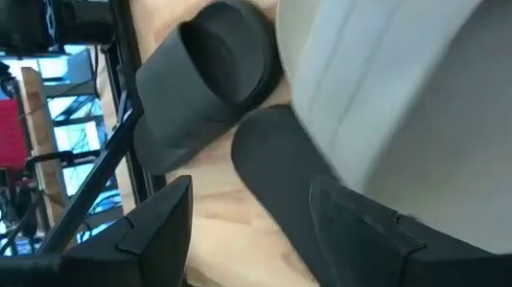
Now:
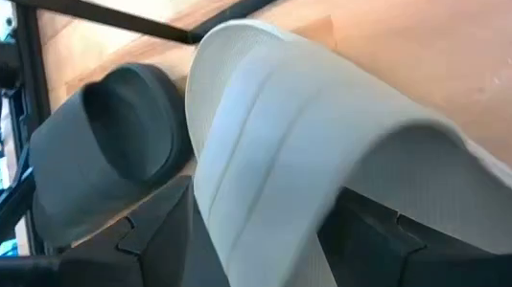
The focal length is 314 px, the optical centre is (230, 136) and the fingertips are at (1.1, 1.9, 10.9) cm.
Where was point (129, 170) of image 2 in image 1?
[225, 94]
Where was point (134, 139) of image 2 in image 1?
[227, 68]
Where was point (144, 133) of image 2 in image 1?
[236, 62]
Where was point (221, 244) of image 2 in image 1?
[322, 131]
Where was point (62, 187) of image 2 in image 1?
[168, 110]
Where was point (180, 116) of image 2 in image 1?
[271, 40]
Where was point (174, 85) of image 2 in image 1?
[263, 14]
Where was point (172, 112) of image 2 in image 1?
[264, 36]
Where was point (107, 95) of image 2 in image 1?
[200, 31]
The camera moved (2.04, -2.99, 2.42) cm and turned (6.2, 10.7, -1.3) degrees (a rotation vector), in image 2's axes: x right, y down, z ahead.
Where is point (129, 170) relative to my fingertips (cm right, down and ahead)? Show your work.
Same point in image 1: (225, 94)
Lens distortion: small
Without the rotation = (225, 94) rotated by (-6.2, -10.7, 1.3) degrees = (166, 127)
Shift in y = 127 - 170 = -43 px
Pixels from centre = 127 - 136 = -9 px
Depth = (focal length × move down - pixels from centre × move ahead) / shift = (314 × (-2.99) - (-9) × 2.42) / (-43) = (-938.86 - (-21.78)) / (-43) = -917.08 / (-43) = 21.3 cm
Right of the camera = (x - centre x) × depth / focal length = (129 - 230) × 21.3 / 314 = -6.9 cm
Down from the camera = (y - centre y) × depth / focal length = (170 - 136) × 21.3 / 314 = 2.3 cm
From the fingertips = (right, down, depth) - fingertips = (-6.9, 2.3, 21.3) - (1.1, 1.9, 10.9) = (-8.0, 0.4, 10.4) cm
If I closed now, would that point be between the fingertips? no
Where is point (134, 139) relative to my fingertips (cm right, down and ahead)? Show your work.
Same point in image 1: (227, 68)
Lens distortion: small
Without the rotation = (227, 68) rotated by (-6.2, -10.7, 1.3) degrees = (169, 101)
Shift in y = 101 - 139 = -38 px
Pixels from centre = 101 - 136 = -35 px
Depth = (focal length × move down - pixels from centre × move ahead) / shift = (314 × (-2.99) - (-35) × 2.42) / (-38) = (-938.86 - (-84.7)) / (-38) = -854.16 / (-38) = 22.5 cm
Right of the camera = (x - centre x) × depth / focal length = (134 - 230) × 22.5 / 314 = -6.9 cm
Down from the camera = (y - centre y) × depth / focal length = (139 - 136) × 22.5 / 314 = 0.2 cm
From the fingertips = (right, down, depth) - fingertips = (-6.9, 0.2, 22.5) - (1.1, 1.9, 10.9) = (-8.0, -1.7, 11.6) cm
If I closed now, would that point be between the fingertips? no
